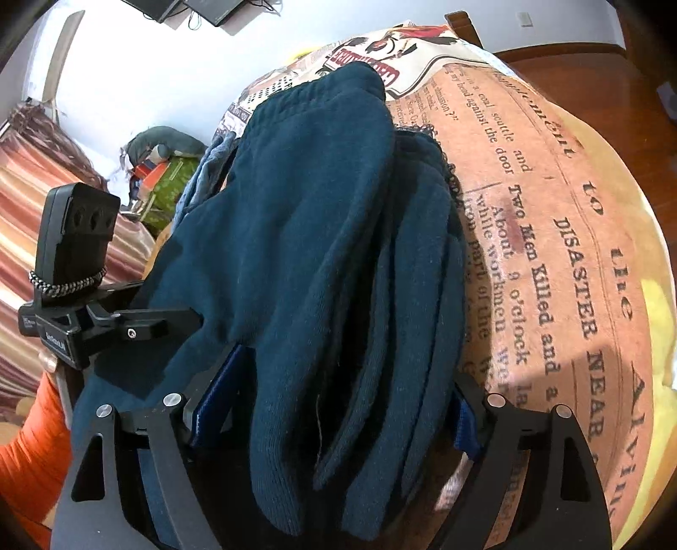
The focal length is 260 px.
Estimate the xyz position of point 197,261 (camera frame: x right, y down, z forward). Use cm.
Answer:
(-8.0, -1.1, 14.3)

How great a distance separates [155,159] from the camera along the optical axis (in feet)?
4.183

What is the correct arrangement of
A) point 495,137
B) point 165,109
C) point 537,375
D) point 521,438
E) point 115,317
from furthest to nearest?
point 165,109
point 495,137
point 115,317
point 537,375
point 521,438

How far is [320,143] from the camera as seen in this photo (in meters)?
0.112

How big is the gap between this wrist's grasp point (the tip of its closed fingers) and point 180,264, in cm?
11.0

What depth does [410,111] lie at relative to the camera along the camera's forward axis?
186mm

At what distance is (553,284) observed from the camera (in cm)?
8.5

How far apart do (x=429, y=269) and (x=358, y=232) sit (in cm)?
2.6

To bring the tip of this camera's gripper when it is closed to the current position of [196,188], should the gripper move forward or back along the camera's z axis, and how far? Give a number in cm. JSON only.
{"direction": "forward", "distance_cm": 19.0}

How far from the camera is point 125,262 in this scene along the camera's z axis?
137.0cm

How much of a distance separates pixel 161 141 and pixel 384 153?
5.823 feet

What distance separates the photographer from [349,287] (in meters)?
0.083

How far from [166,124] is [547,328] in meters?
1.968

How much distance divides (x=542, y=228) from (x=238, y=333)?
6.01 inches

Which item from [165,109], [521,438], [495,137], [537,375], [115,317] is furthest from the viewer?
[165,109]

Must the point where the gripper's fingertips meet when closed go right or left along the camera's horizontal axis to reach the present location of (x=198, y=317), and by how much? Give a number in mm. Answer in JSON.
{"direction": "left", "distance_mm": 69}

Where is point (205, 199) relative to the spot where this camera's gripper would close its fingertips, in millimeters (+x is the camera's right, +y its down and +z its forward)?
(-176, -148, 193)

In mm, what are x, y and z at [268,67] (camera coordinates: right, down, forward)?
(-333, -1127, 1019)

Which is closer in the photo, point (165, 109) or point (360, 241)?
point (360, 241)

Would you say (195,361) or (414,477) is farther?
(195,361)

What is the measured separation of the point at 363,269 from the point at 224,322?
75 millimetres

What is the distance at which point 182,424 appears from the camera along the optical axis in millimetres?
61

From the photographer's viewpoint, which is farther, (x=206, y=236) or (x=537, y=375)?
(x=206, y=236)

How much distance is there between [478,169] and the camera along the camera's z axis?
12.5 cm

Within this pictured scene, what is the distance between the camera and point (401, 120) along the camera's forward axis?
19.0 centimetres

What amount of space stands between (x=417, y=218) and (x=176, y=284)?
14.3 cm

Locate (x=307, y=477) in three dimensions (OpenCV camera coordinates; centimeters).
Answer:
(-0.7, 6.4, 6.7)
